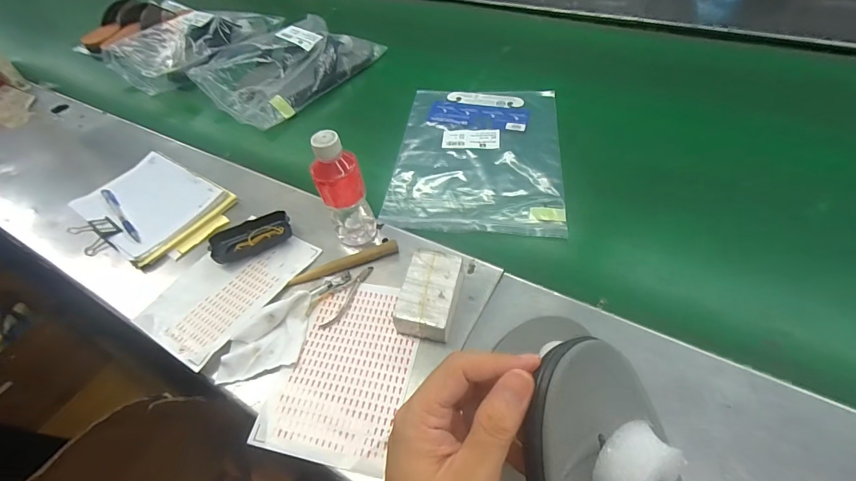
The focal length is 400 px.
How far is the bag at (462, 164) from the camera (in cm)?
68.7
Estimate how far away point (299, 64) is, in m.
0.835
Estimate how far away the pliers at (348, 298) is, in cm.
51.2
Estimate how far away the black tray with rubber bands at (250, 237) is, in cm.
57.5
